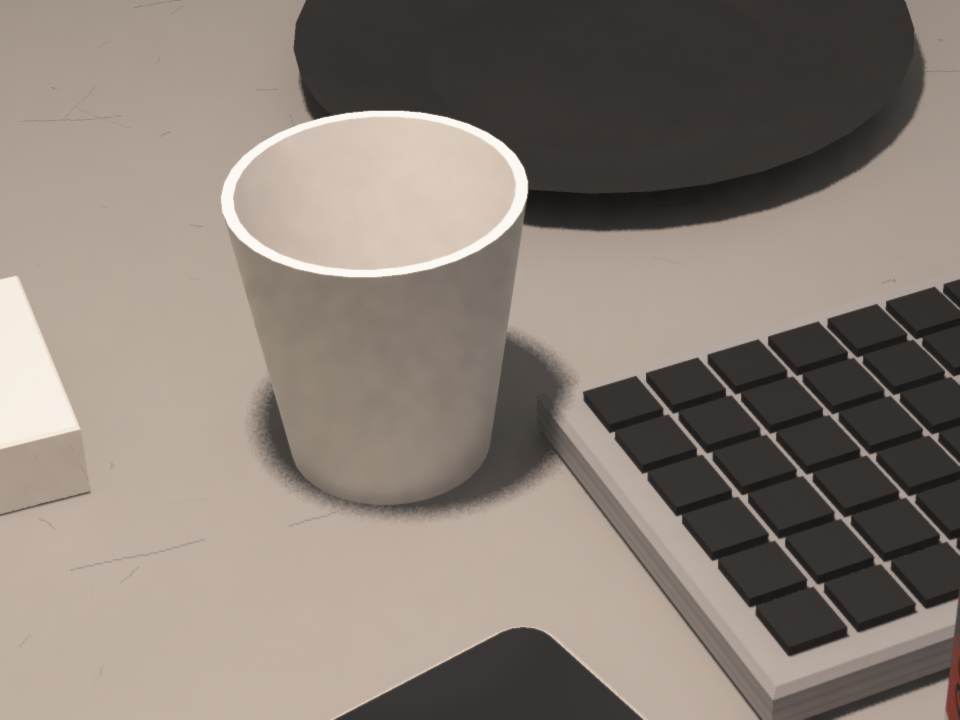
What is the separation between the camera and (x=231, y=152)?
31.46 inches

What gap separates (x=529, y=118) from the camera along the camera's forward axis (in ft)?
2.634

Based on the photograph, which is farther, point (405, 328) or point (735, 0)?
point (735, 0)

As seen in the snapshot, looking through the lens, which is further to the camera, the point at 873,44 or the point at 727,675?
the point at 873,44

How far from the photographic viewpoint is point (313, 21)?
834mm

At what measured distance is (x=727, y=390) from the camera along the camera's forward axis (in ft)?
2.187

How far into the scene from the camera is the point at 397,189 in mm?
665

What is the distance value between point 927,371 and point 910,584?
3.40 inches

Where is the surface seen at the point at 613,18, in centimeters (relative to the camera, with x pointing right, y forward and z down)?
(4.6, 85.5, -11.9)

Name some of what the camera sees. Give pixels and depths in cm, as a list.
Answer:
- cup (381, 337): 61.0 cm

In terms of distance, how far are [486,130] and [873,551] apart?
242mm

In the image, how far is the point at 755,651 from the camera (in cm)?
58.4

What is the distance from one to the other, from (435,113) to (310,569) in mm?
217

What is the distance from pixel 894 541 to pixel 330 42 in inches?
12.00

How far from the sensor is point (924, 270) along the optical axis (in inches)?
28.89

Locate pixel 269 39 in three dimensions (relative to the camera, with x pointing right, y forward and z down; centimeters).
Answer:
(-7.4, 85.9, -11.2)

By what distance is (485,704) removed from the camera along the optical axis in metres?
0.581

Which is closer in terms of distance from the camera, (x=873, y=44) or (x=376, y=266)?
(x=376, y=266)
